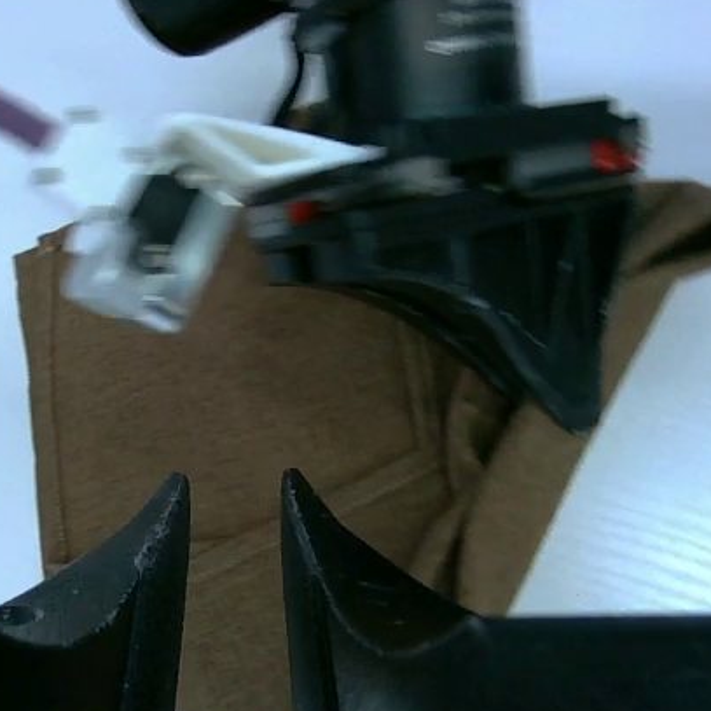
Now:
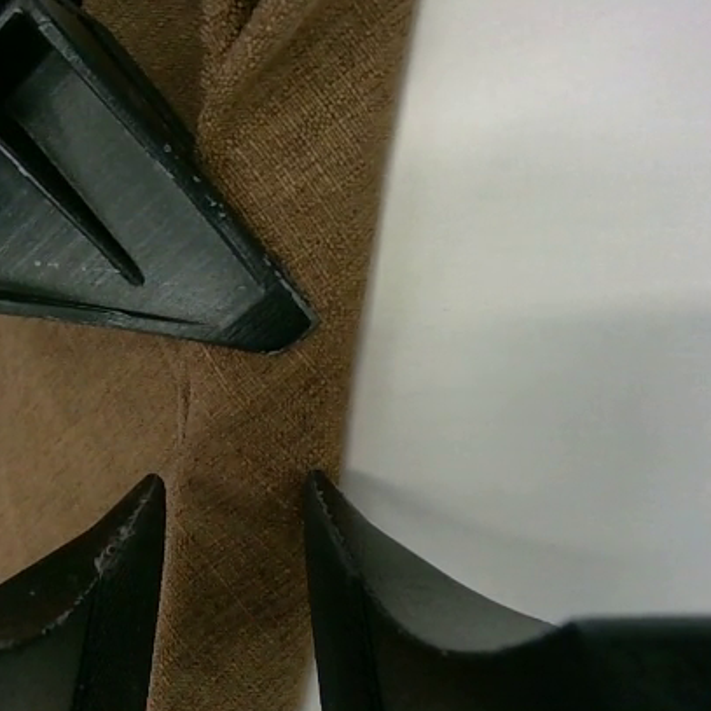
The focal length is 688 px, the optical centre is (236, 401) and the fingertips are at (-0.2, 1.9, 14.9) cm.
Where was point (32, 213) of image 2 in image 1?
[521, 281]
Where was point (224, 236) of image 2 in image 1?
[590, 363]
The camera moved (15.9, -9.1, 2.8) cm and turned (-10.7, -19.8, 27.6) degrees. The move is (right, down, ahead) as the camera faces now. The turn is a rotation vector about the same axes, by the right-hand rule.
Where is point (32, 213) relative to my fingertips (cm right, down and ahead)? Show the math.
Same point in image 1: (521, 281)
Lens distortion: small
Without the rotation = (521, 281) rotated by (10.7, 19.8, -27.6) degrees = (727, -128)
Shift in x = 727 - 32 = 695 px
Pixels from centre = 727 - 236 = 491 px
Depth = (focal length * move right - pixels from centre * move ahead) / shift = (688 * 15.9 - 491 * 2.8) / 695 = (10939.2 - 1374.8) / 695 = 9564.4 / 695 = 13.8 cm
Right of the camera = (x - centre x) * depth / focal length = (32 - 236) * 13.8 / 688 = -4.1 cm
Down from the camera = (y - centre y) * depth / focal length = (213 - 401) * 13.8 / 688 = -3.8 cm
Offset = (right, down, depth) - fingertips = (-4.1, -3.8, 13.8) - (-0.2, 1.9, 14.9) = (-3.9, -5.7, -1.1) cm
Between the fingers? no
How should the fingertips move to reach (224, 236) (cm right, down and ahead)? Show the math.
Same point in image 1: (590, 363)
Lens distortion: small
Without the rotation = (590, 363) rotated by (10.7, 19.8, -27.6) degrees = (876, -88)
Shift in x = 876 - 224 = 652 px
Pixels from centre = 876 - 236 = 640 px
Depth = (focal length * move right - pixels from centre * move ahead) / shift = (688 * 15.9 - 640 * 2.8) / 652 = (10939.2 - 1792) / 652 = 9147.2 / 652 = 14.0 cm
Right of the camera = (x - centre x) * depth / focal length = (224 - 236) * 14.0 / 688 = -0.2 cm
Down from the camera = (y - centre y) * depth / focal length = (236 - 401) * 14.0 / 688 = -3.4 cm
Offset = (right, down, depth) - fingertips = (-0.2, -3.4, 14.0) - (-0.2, 1.9, 14.9) = (0.0, -5.3, -0.9) cm
Between the fingers? no
